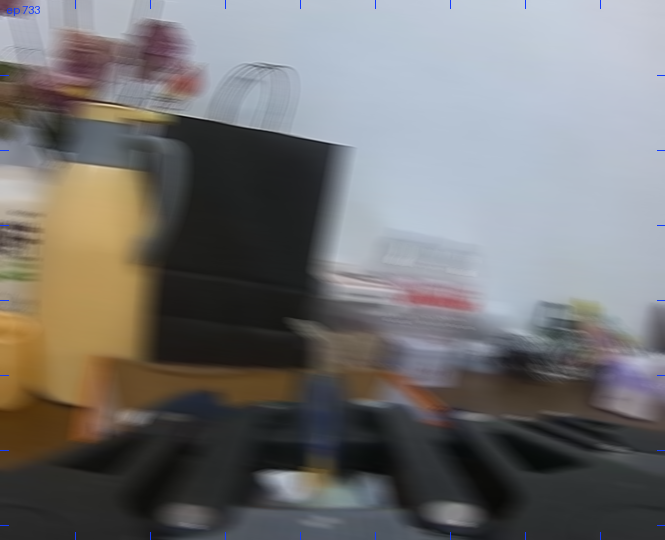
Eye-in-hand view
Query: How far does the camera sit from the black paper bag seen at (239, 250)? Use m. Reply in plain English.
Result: Seen from the camera, the black paper bag seen at (239, 250) lies at a depth of 0.588 metres.
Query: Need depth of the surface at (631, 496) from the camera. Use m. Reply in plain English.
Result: The estimated depth of the surface at (631, 496) from the camera is 0.054 metres.
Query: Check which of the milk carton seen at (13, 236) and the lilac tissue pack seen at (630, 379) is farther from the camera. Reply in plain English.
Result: Comparing how far the milk carton seen at (13, 236) and the lilac tissue pack seen at (630, 379) are from the camera, the farther is the lilac tissue pack.
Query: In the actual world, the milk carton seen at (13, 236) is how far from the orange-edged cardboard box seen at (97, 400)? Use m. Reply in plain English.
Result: From the milk carton seen at (13, 236) to the orange-edged cardboard box seen at (97, 400) it is 0.253 metres.
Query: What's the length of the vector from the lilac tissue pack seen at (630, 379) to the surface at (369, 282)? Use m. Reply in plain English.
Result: The distance of the lilac tissue pack seen at (630, 379) from the surface at (369, 282) is about 0.512 metres.
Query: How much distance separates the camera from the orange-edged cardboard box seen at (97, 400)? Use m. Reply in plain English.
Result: The camera sees the orange-edged cardboard box seen at (97, 400) at a depth of 0.328 metres.
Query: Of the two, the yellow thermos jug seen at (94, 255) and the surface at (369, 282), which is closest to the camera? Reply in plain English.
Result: Of the yellow thermos jug seen at (94, 255) and the surface at (369, 282), the lower depth value goes to the yellow thermos jug seen at (94, 255).
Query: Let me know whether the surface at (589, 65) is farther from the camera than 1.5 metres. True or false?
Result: False.
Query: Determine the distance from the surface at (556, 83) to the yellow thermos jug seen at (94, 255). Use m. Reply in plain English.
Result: distance from the surface at (556, 83) to the yellow thermos jug seen at (94, 255) is roughly 0.886 metres
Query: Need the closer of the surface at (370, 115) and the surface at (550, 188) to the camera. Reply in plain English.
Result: Of the surface at (370, 115) and the surface at (550, 188), the shallower in depth is the surface at (370, 115).
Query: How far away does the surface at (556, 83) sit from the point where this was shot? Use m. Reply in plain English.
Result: The z-distance from the camera to the surface at (556, 83) is 0.802 metres.
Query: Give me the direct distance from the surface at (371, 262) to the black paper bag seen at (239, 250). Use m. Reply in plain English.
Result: The surface at (371, 262) and the black paper bag seen at (239, 250) sit about 0.260 metres from each other.
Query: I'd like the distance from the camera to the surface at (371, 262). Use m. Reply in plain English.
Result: The surface at (371, 262) appears at a camera distance of 0.768 metres.
